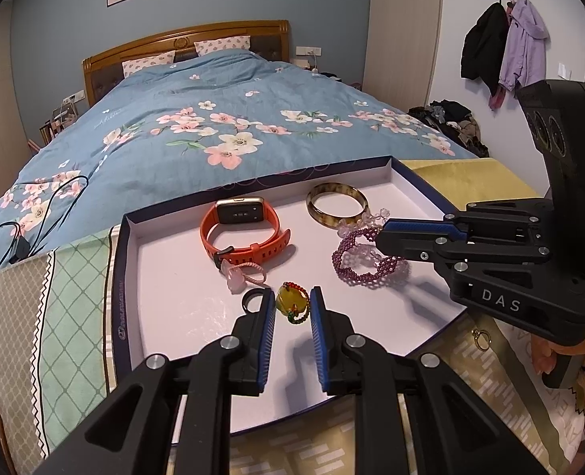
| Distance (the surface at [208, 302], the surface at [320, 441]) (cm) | 12.0 |
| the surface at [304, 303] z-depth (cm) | 12.5 |
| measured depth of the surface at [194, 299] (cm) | 16.4 |
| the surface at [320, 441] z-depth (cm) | 10.2 |
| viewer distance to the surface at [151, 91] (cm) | 90.6 |
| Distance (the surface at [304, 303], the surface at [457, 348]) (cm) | 12.6 |
